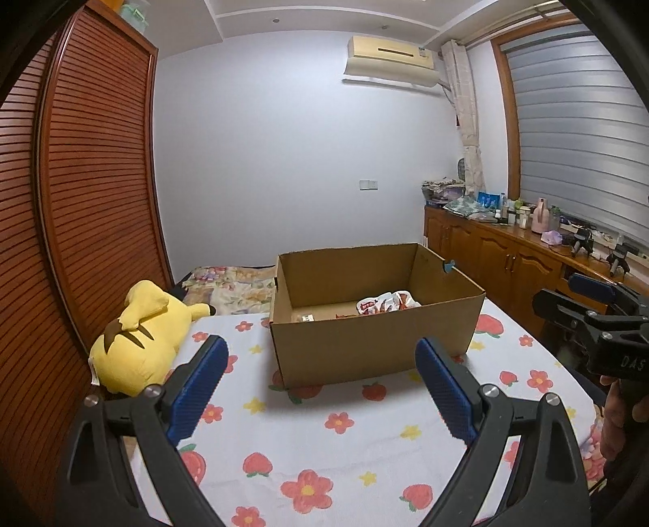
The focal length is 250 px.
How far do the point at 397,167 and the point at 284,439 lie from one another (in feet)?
7.532

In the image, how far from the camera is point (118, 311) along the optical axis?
689 millimetres

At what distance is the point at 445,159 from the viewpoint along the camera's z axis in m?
2.112

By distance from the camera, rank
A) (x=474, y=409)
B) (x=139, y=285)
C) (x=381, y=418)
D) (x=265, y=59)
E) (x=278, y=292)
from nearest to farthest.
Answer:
(x=474, y=409) < (x=381, y=418) < (x=278, y=292) < (x=139, y=285) < (x=265, y=59)

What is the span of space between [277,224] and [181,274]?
108.3 cm

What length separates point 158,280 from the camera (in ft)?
3.453

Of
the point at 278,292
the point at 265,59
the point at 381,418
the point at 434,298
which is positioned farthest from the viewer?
the point at 265,59

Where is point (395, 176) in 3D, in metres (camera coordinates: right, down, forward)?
(0.670, -0.859, 2.128)

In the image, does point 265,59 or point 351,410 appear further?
point 265,59

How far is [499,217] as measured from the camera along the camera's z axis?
1493 mm

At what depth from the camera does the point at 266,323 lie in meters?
0.488

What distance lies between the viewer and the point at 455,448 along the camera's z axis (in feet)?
0.685

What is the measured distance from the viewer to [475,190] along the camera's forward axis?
179.7cm

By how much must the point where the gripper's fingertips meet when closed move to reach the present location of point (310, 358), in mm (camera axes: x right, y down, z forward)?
(-16, 81, 175)

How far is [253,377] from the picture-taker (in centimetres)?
34.9

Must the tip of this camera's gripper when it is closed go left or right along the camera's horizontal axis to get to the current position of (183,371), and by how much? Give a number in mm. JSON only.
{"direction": "left", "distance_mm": 53}

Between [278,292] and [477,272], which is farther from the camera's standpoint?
[477,272]

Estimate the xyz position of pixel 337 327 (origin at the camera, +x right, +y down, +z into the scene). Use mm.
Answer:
(17, 69, 287)

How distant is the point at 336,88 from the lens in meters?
1.753

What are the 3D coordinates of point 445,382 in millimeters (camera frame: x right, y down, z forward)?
(47, 43, 80)

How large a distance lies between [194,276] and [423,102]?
2.450 m

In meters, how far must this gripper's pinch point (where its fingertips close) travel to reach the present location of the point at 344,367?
0.216

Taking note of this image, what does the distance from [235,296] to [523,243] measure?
1.650 m

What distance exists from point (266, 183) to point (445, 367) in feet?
6.972

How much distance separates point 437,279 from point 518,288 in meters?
1.240

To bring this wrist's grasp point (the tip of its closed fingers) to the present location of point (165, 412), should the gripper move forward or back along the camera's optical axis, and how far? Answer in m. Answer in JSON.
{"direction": "back", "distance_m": 0.071}

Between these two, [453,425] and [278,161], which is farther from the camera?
[278,161]
